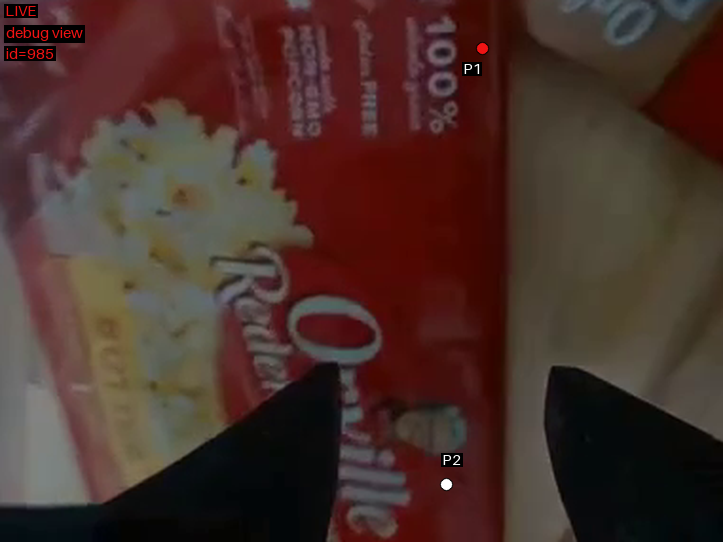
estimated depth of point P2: 12.1 cm.
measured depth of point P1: 9.3 cm.
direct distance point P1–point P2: 8.2 cm.
